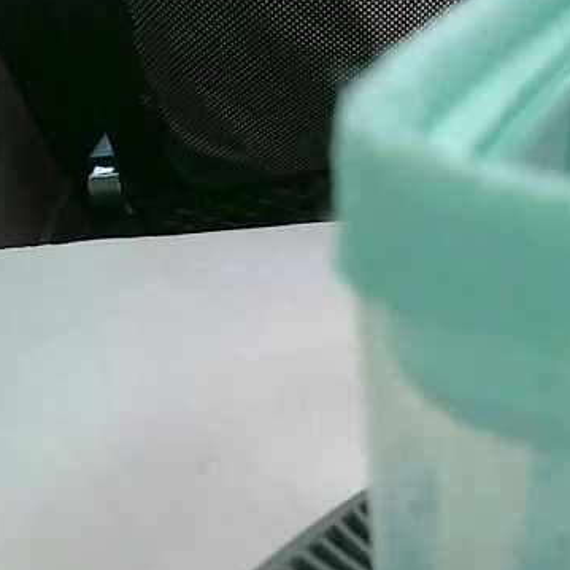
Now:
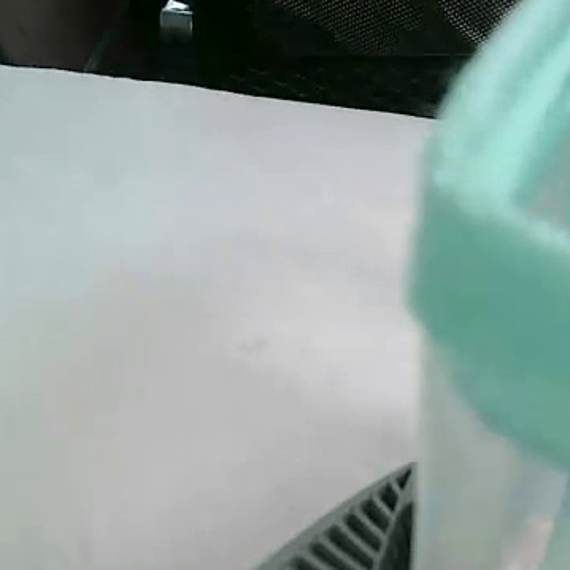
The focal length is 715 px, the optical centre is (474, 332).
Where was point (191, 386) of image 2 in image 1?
[150, 528]
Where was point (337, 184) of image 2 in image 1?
[277, 302]
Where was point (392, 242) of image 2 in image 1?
[337, 343]
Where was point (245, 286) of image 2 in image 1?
[196, 417]
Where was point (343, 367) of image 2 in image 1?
[302, 475]
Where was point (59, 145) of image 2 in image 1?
[4, 322]
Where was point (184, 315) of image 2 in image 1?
[138, 458]
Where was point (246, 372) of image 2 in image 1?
[205, 501]
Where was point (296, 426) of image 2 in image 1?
[260, 545]
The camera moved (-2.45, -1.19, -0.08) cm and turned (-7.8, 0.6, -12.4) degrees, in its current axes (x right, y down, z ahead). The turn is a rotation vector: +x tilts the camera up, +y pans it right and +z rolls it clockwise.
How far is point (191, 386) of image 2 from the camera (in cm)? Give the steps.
In image 1: (150, 528)
Lens distortion: small
With the camera's turn undone = (150, 528) rotated by (7.8, -0.6, 12.4) degrees = (124, 355)
Shift in x = 124 - 191 = -67 px
Pixels from centre = 124 - 474 = -350 px
Depth = (focal length × move right - pixels from centre × move ahead) / shift = (715 × (-2.45) - (-350) × (-0.08)) / (-67) = (-1751.75 - 28) / (-67) = -1779.75 / (-67) = 26.6 cm
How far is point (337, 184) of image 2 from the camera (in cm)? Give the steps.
In image 1: (277, 302)
Lens distortion: small
With the camera's turn undone = (277, 302) rotated by (7.8, -0.6, 12.4) degrees = (287, 160)
Shift in x = 287 - 337 = -50 px
Pixels from centre = 287 - 474 = -187 px
Depth = (focal length × move right - pixels from centre × move ahead) / shift = (715 × (-2.45) - (-187) × (-0.08)) / (-50) = (-1751.75 - 14.96) / (-50) = -1766.71 / (-50) = 35.3 cm
